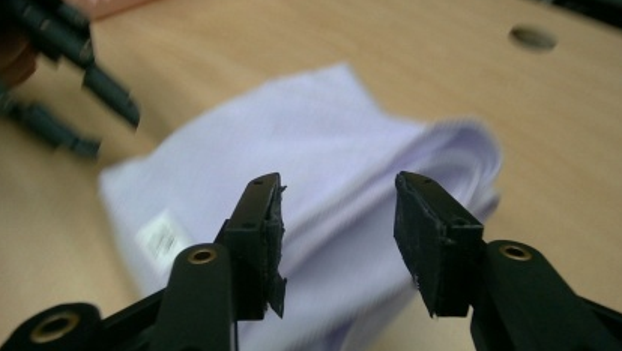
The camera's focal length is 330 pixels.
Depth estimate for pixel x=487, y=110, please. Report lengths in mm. That's 289 mm.
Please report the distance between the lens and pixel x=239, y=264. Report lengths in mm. Close to 72 mm.
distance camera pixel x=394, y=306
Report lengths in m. Approximately 0.186 m.
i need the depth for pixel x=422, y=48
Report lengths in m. It's 0.342 m away.
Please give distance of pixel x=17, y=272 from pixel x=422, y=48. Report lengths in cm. Estimated: 38.0 cm.
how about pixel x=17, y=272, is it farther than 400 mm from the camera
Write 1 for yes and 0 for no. 0
